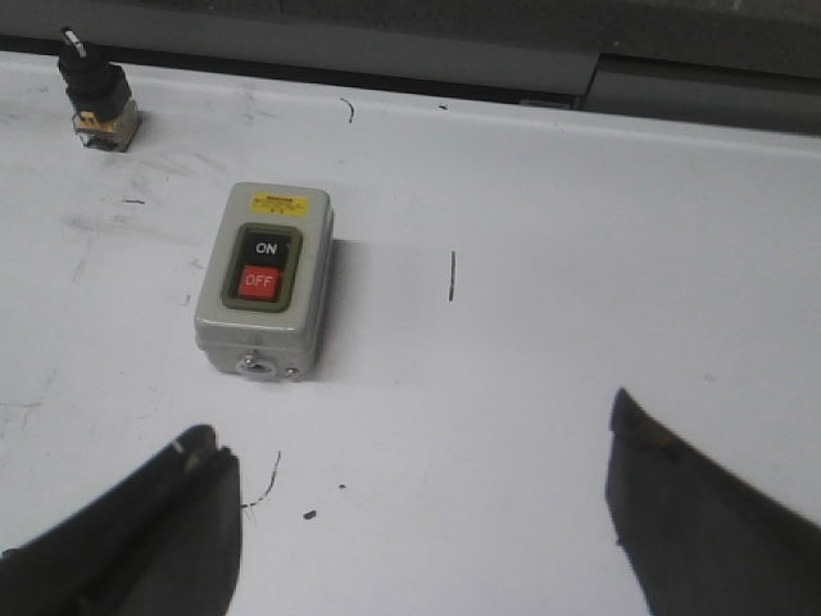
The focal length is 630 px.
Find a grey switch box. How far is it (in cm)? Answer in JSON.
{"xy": [258, 317], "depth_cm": 30.7}
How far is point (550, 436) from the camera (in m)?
0.336
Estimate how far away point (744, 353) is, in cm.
37.3
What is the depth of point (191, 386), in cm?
33.8
